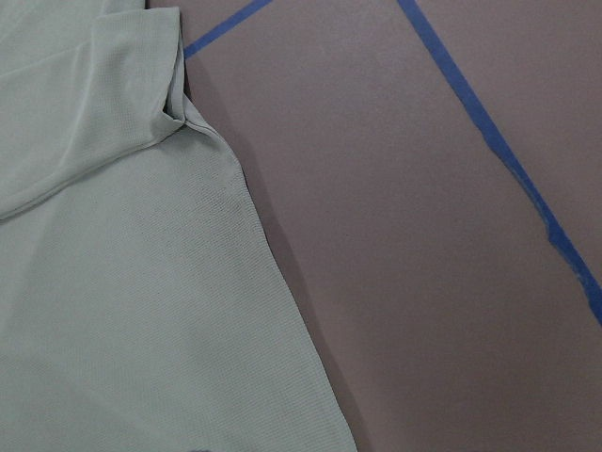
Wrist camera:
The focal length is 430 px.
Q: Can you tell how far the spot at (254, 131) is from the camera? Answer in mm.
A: About 325 millimetres.
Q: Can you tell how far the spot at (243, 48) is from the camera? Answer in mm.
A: About 342 millimetres.
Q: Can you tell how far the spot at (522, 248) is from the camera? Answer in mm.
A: About 254 millimetres.
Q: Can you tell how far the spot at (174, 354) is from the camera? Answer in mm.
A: About 310 millimetres.
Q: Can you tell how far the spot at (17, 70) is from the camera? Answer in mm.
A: About 419 millimetres.
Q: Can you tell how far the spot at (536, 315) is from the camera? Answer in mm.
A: About 245 millimetres.
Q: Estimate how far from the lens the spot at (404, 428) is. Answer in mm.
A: It's 256 millimetres away.
